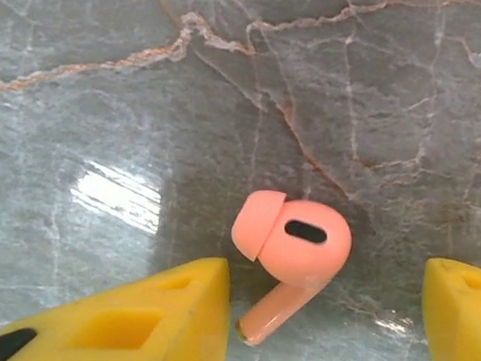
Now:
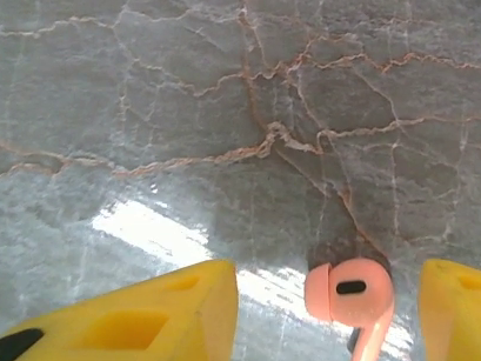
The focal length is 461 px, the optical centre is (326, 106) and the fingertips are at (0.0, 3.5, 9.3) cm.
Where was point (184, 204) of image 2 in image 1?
[79, 125]
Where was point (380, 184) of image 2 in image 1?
[331, 92]
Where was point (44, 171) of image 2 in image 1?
out of view
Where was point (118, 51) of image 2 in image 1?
out of view
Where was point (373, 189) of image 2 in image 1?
[322, 100]
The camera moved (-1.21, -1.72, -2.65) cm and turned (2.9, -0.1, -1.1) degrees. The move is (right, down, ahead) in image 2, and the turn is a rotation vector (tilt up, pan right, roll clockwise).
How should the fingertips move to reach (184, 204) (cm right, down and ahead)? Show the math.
Same point in image 1: (79, 125)
Lens distortion: small
Without the rotation = (79, 125) rotated by (-2.9, 0.1, 1.1) degrees = (79, 144)
Parallax in x = 79 - 184 = -105 px
Pixels from centre = 79 - 326 = -247 px
Depth = (focal length * move right - pixels from centre * move ahead) / parallax = (461 * (-1.21) - (-247) * (-2.65)) / (-105) = (-557.81 - 654.55) / (-105) = -1212.36 / (-105) = 11.5 cm
Right of the camera = (x - centre x) * depth / focal length = (184 - 326) * 11.5 / 461 = -3.5 cm
Down from the camera = (y - centre y) * depth / focal length = (204 - 106) * 11.5 / 461 = 2.4 cm
Offset = (right, down, depth) - fingertips = (-3.5, 2.4, 11.5) - (0.0, 3.5, 9.3) = (-3.5, -1.1, 2.2) cm
If I closed now, would that point be between the fingertips? no
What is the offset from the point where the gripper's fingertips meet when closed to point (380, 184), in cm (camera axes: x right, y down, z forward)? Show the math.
Same point in image 1: (331, 92)
Lens distortion: small
Without the rotation = (331, 92) rotated by (-2.9, 0.1, 1.1) degrees = (332, 115)
Parallax in y = 115 - 184 = -69 px
Pixels from centre = 115 - 106 = 9 px
Depth = (focal length * move down - pixels from centre * move ahead) / parallax = (461 * (-1.72) - 9 * (-2.65)) / (-69) = (-792.92 - (-23.85)) / (-69) = -769.07 / (-69) = 11.1 cm
Right of the camera = (x - centre x) * depth / focal length = (380 - 326) * 11.1 / 461 = 1.3 cm
Down from the camera = (y - centre y) * depth / focal length = (184 - 106) * 11.1 / 461 = 1.9 cm
Offset = (right, down, depth) - fingertips = (1.3, 1.9, 11.1) - (0.0, 3.5, 9.3) = (1.3, -1.6, 1.8) cm
If I closed now, would that point be between the fingertips? no
